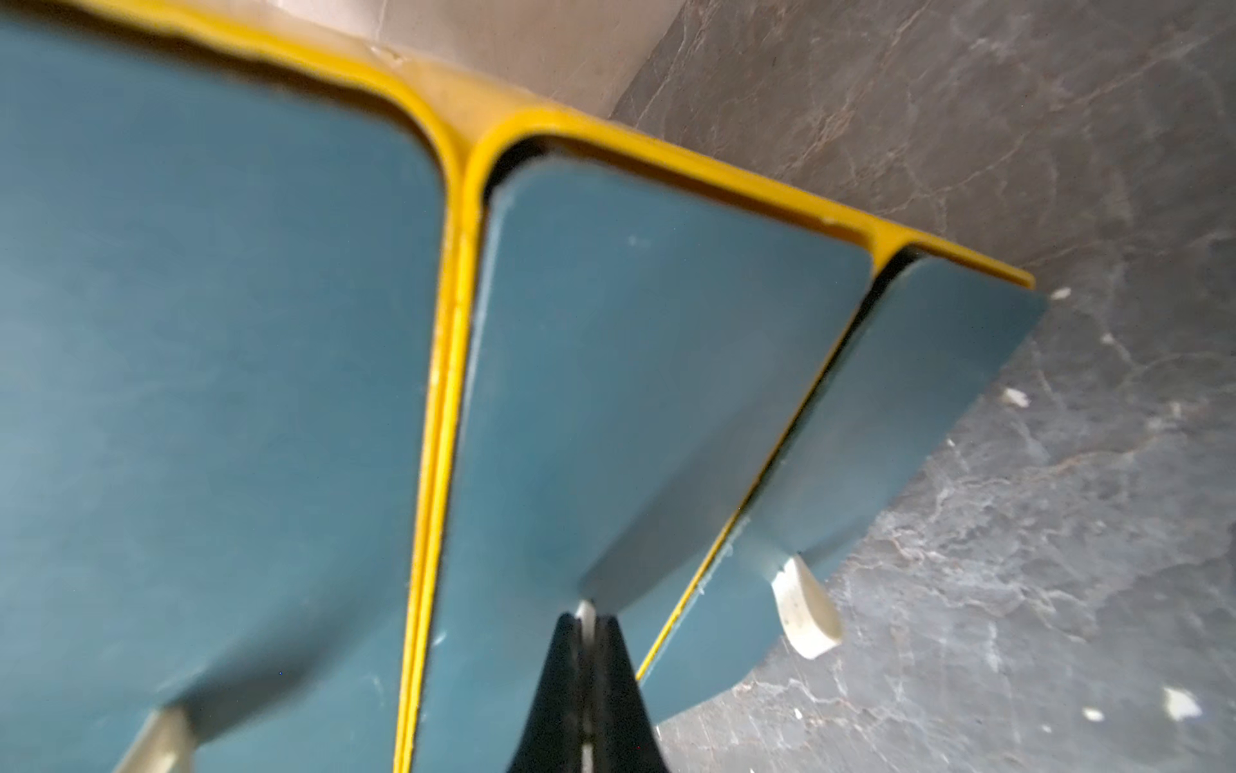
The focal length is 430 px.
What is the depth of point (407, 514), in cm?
6.7
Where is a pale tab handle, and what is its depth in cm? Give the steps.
Pixel: (805, 605)
Edges: (781, 620), (827, 593)
Apparent span = sqrt((827 - 781)^2 + (620 - 593)^2) = 53 px
Actual span: about 1.5 cm
Distance = focal length * actual span / apparent span = 430 * 1.5 / 53 = 12.2 cm
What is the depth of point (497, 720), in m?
0.118
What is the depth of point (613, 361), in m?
0.065
